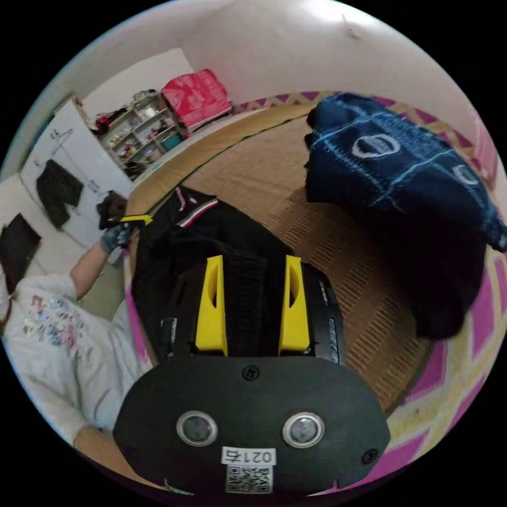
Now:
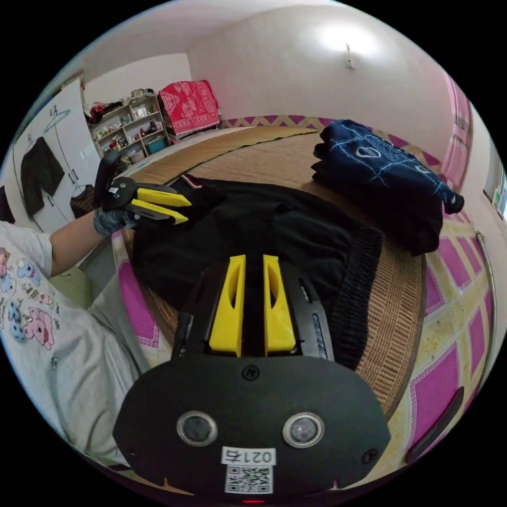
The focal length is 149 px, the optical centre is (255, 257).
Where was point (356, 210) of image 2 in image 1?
[359, 234]
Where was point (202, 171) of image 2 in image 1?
[198, 178]
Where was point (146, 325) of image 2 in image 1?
[141, 348]
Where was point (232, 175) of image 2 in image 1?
[221, 184]
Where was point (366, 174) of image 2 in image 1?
[366, 191]
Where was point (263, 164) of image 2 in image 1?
[257, 163]
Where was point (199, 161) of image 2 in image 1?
[199, 163]
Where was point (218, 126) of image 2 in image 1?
[231, 112]
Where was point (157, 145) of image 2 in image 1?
[172, 141]
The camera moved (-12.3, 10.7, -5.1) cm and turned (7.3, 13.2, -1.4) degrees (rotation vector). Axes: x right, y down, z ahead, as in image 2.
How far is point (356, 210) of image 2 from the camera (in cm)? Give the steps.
In image 1: (359, 234)
Lens distortion: too large to triangulate
Depth ≈ 30.3 cm
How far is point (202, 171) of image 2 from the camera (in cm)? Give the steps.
In image 1: (198, 178)
Lens distortion: too large to triangulate
Depth ≈ 55.2 cm
